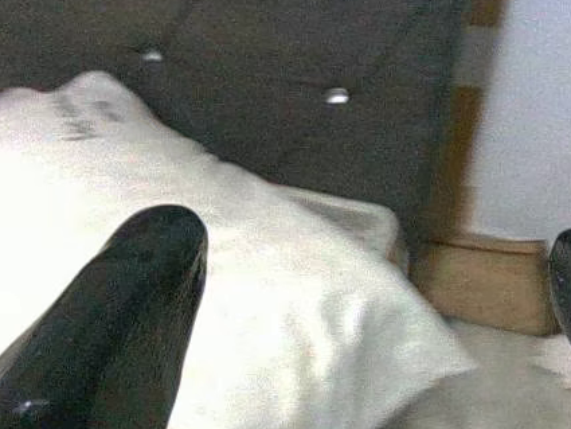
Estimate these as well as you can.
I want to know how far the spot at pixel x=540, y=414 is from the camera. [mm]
around 927 millimeters

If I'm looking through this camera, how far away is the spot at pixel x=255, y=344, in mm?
around 404 millimeters

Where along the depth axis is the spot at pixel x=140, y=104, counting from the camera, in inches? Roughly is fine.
around 29 inches

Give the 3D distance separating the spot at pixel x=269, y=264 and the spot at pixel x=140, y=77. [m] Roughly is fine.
around 0.46 meters

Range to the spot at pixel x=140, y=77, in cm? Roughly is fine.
around 79 centimeters

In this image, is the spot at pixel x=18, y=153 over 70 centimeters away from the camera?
no

